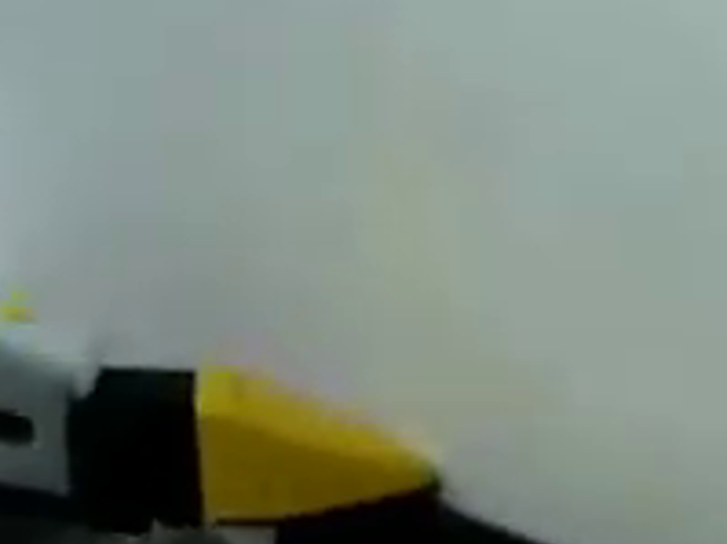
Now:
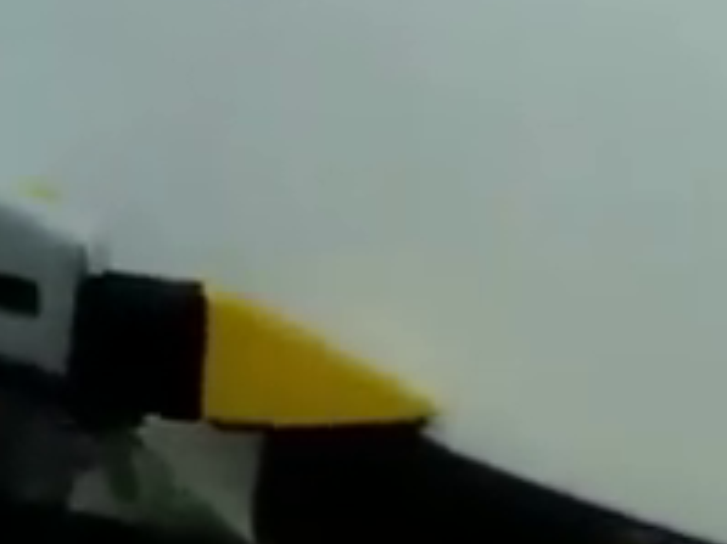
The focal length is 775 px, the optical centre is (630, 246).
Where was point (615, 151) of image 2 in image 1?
[608, 198]
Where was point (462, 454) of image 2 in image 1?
[478, 520]
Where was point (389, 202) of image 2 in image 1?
[381, 255]
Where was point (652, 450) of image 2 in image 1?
[659, 510]
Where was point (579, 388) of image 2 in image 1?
[583, 448]
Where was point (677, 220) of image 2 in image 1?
[676, 273]
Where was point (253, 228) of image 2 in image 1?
[253, 280]
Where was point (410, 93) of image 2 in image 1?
[393, 137]
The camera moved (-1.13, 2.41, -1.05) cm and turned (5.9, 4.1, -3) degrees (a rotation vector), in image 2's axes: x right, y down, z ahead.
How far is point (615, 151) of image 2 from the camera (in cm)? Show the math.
In image 1: (608, 198)
Lens distortion: small
Without the rotation = (608, 198) rotated by (-5.9, -4.1, 3) degrees = (553, 275)
Parallax in y = 275 - 151 = 124 px
Pixels from centre = 275 - 246 = 29 px
Depth = (focal length × move down - pixels from centre × move ahead) / parallax = (775 × 2.41 - 29 × (-1.05)) / 124 = (1867.75 - (-30.45)) / 124 = 1898.2 / 124 = 15.3 cm
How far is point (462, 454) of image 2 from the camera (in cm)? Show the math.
In image 1: (478, 520)
Lens distortion: too large to triangulate
Depth by eye ≈ 14.6 cm
